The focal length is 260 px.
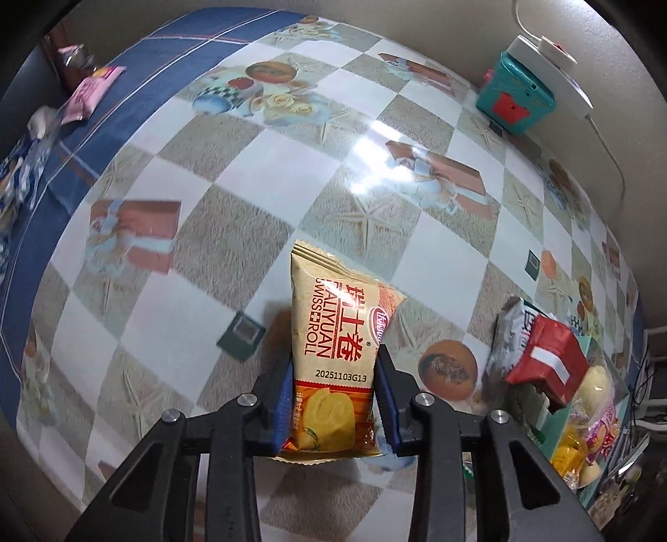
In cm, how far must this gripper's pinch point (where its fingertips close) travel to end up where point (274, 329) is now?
3.5

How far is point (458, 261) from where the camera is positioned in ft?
0.55

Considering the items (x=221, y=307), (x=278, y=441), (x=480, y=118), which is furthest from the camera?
(x=480, y=118)

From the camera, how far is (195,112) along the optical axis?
0.513 feet

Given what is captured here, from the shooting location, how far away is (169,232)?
138mm

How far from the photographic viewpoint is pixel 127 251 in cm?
13.0

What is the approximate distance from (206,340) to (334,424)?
85 millimetres

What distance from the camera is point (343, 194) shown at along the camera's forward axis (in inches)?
6.34

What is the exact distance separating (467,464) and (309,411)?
144 millimetres

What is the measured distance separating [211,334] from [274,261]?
56 millimetres

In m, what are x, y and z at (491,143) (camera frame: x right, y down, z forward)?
(0.172, -0.155, 0.206)

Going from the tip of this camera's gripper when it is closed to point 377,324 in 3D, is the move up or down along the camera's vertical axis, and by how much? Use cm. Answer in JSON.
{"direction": "up", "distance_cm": 1.8}

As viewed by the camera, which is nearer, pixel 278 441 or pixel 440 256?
pixel 278 441

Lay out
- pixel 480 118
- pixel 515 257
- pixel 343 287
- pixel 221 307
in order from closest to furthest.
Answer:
pixel 343 287, pixel 221 307, pixel 515 257, pixel 480 118

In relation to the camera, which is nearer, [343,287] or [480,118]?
[343,287]

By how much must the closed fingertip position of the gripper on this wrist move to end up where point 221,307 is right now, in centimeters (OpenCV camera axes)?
(-6.3, -2.3, 0.5)

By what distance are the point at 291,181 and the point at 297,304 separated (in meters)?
0.09

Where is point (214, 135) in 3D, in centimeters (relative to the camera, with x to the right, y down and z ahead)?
(-8.9, -11.4, 15.5)

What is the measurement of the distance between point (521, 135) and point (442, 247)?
0.841ft

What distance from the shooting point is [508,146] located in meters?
0.21

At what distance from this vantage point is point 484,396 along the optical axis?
0.500 ft

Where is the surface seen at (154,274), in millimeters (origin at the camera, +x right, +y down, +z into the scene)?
(-111, -7, 131)

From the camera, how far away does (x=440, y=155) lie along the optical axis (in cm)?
18.4

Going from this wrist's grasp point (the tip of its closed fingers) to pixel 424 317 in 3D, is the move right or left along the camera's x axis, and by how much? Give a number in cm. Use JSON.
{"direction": "right", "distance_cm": 5.8}

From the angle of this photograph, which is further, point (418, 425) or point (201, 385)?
point (201, 385)

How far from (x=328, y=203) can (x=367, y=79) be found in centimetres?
16.2

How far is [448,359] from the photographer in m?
0.15
